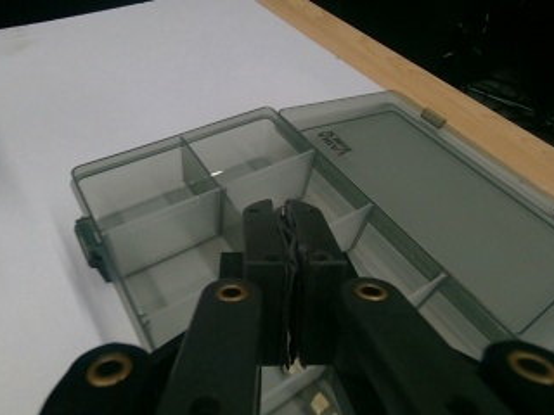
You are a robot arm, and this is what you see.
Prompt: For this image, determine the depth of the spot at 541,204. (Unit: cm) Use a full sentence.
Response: The distance between the lens and the spot at 541,204 is 27.3 cm.

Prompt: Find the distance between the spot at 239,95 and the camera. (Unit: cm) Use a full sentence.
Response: From the viewpoint of this photo, the spot at 239,95 is 32.5 cm away.

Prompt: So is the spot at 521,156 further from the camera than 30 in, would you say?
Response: No.

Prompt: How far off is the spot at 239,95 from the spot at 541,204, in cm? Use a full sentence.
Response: The distance from the spot at 541,204 to the spot at 239,95 is 24.0 cm.

